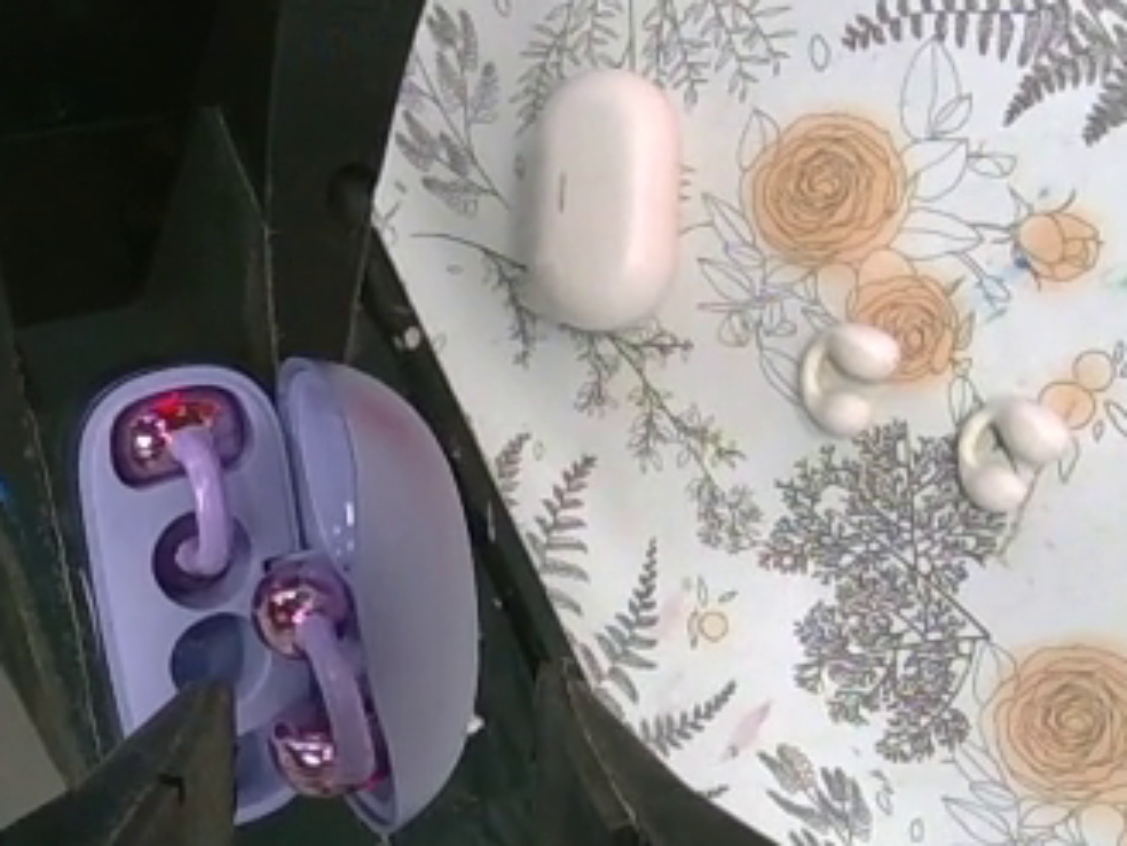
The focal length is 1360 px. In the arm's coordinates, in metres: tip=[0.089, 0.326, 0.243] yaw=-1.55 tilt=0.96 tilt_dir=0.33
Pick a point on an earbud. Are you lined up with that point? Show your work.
Earbud: pixel (850, 359)
Spot straight below the gripper: (444, 690)
Error right in the picture ≈ 0.029 m
Error up in the picture ≈ 0.066 m
Picture right, in the arm's axes = (cos(yaw), sin(yaw)) = (cos(-1.55), sin(-1.55)) = (0.021, -1.000)
Picture up, in the arm's axes = (-sin(yaw), cos(yaw)) = (1.000, 0.021)
Move = error right × picture right + error up × picture up = 0.029 × (0.021, -1.000) + 0.066 × (1.000, 0.021) = (0.067, -0.028) m
Goal = tip + move = (0.089, 0.326) + (0.067, -0.028) = (0.156, 0.298) m
Length of the move = √(0.067² + (-0.028)²) = 0.073 m
Lined up (within 0.02 m)? 0.073 ≥ 0.02, so no
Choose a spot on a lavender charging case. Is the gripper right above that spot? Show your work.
Lavender charging case: pixel (345, 479)
Spot straight below the gripper: (444, 690)
Error right in the picture ≈ -0.009 m
Error up in the picture ≈ 0.025 m
Picture right, in the arm's axes = (cos(yaw), sin(yaw)) = (cos(-1.55), sin(-1.55)) = (0.021, -1.000)
Picture up, in the arm's axes = (-sin(yaw), cos(yaw)) = (1.000, 0.021)
Move = error right × picture right + error up × picture up = -0.009 × (0.021, -1.000) + 0.025 × (1.000, 0.021) = (0.025, 0.010) m
Goal = tip + move = (0.089, 0.326) + (0.025, 0.010) = (0.114, 0.336) m
Length of the move = √(0.025² + 0.010²) = 0.027 m
Lined up (within 0.02 m)? 0.027 ≥ 0.02, so no
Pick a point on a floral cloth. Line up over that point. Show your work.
Floral cloth: pixel (1063, 15)
Spot straight below the gripper: (444, 690)
Error right in the picture ≈ 0.079 m
Error up in the picture ≈ 0.148 m
Picture right, in the arm's axes = (cos(yaw), sin(yaw)) = (cos(-1.55), sin(-1.55)) = (0.021, -1.000)
Picture up, in the arm's axes = (-sin(yaw), cos(yaw)) = (1.000, 0.021)
Move = error right × picture right + error up × picture up = 0.079 × (0.021, -1.000) + 0.148 × (1.000, 0.021) = (0.150, -0.076) m
Goal = tip + move = (0.089, 0.326) + (0.150, -0.076) = (0.239, 0.250) m
Length of the move = √(0.150² + (-0.076)²) = 0.168 m
Lined up before moving (within 0.02 m)? 0.168 ≥ 0.02, so no
